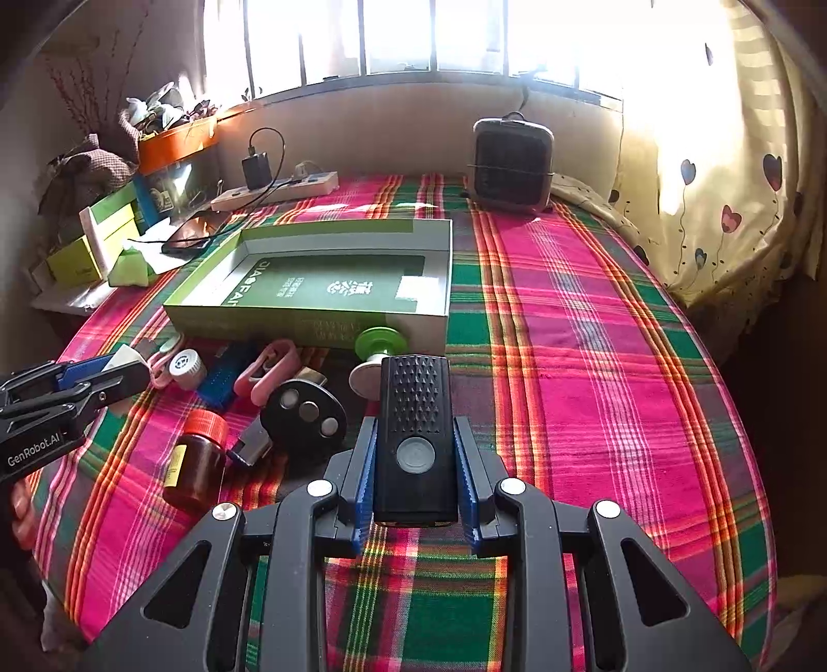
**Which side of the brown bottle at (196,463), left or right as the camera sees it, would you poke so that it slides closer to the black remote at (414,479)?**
Left

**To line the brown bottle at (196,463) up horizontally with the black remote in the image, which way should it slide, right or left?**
Right

